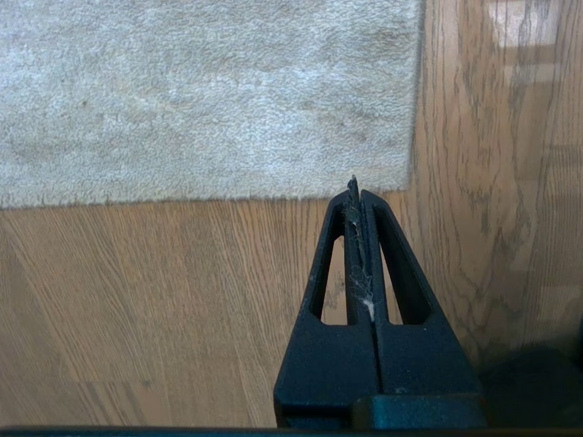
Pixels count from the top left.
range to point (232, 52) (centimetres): 39
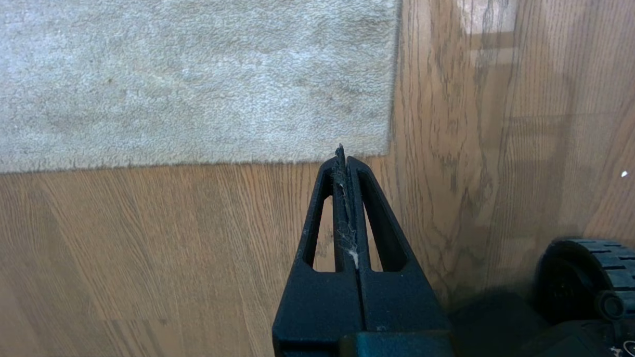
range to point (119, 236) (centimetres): 51
